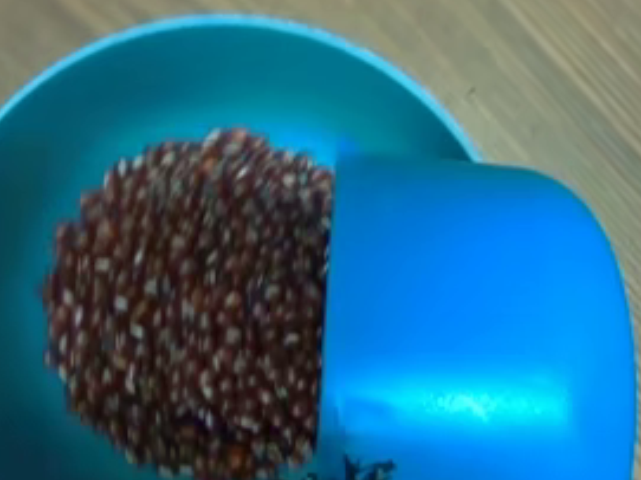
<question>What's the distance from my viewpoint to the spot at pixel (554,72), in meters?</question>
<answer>0.334 m.</answer>
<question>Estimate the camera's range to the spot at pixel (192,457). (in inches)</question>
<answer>10.3 in.</answer>
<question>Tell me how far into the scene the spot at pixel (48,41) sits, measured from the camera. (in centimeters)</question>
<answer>31.2 cm.</answer>
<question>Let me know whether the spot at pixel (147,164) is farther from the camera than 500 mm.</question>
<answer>Nope.</answer>
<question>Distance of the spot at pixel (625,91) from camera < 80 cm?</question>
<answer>Yep.</answer>
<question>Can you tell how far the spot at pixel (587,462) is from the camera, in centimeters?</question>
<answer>10.4 cm.</answer>
